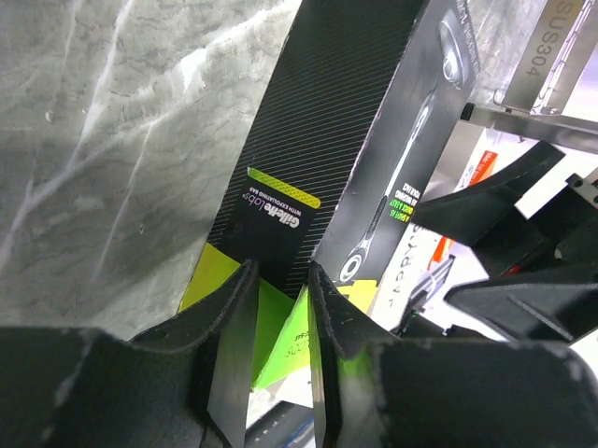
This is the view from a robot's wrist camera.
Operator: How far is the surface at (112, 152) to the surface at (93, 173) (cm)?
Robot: 0.9cm
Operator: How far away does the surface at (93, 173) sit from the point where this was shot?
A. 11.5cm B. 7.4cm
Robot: A
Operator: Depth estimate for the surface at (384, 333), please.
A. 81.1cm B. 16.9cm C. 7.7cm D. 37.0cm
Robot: C
